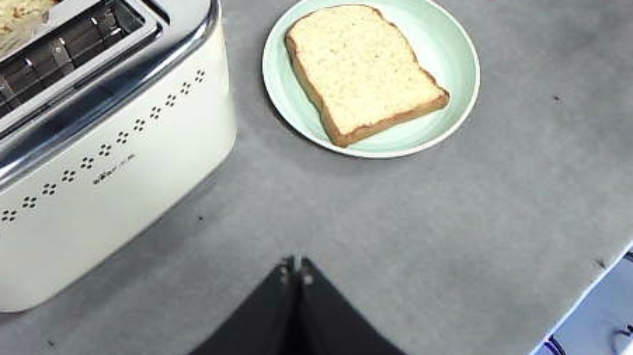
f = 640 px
Query: How much is the width of the bread located at [358, 69], in centimeters? Tell me briefly.
Result: roughly 11.1 cm
Query: So how far is the toaster located at [11, 177] from the sage-green plate located at [442, 45], in centimeters? Tell me briefly.
Result: Around 42.9 cm.
Query: In this picture, how far from the camera is the toaster, in centimeters? Answer in a sentence.
Result: The camera is 36.4 cm from the toaster.
